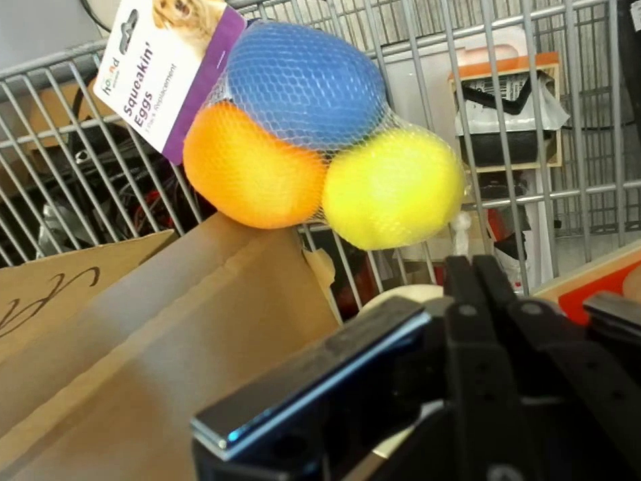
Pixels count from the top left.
Would the orange ball at [258, 177] go between two walls 4 cm apart? Answer yes or no. No.
gripper aperture needed for the blue ball at [306, 86], in cm? 5.7 cm.
Longest visible extent of the blue ball at [306, 86], in cm? 8.1 cm.
